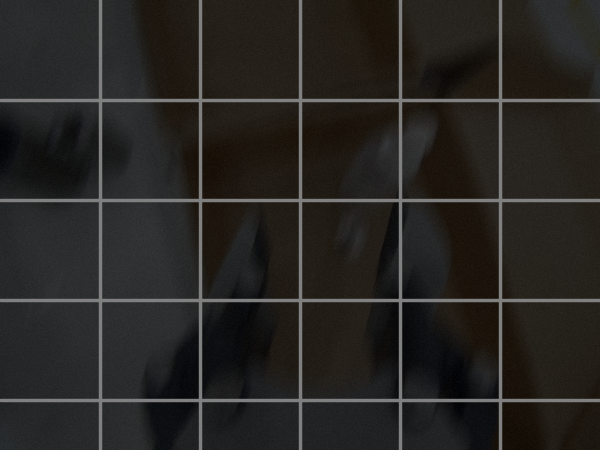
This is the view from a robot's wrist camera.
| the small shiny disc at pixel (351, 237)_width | 0.029 m |
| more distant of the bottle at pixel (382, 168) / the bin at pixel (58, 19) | The bin |
